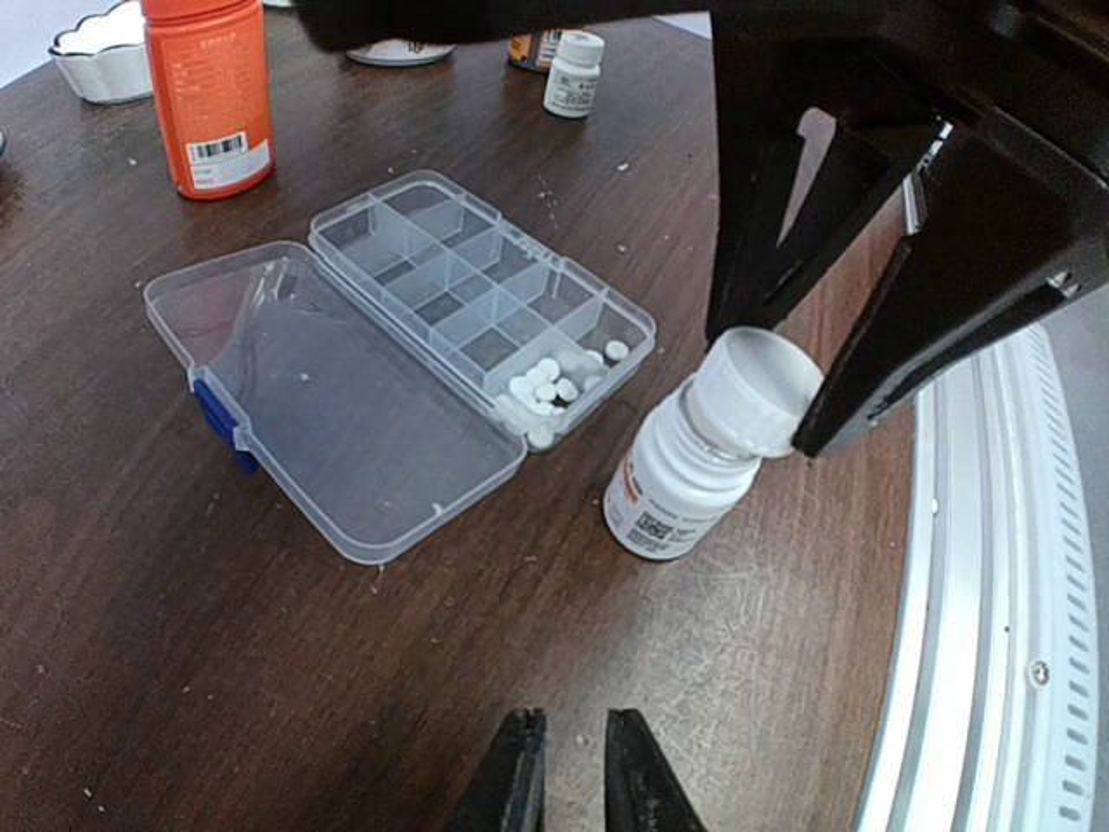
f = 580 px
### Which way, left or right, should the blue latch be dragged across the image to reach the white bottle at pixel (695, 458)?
right

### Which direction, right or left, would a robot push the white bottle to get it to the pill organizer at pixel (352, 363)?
left

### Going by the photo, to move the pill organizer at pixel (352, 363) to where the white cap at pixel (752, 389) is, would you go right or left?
right

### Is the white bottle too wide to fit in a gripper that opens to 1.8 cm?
yes

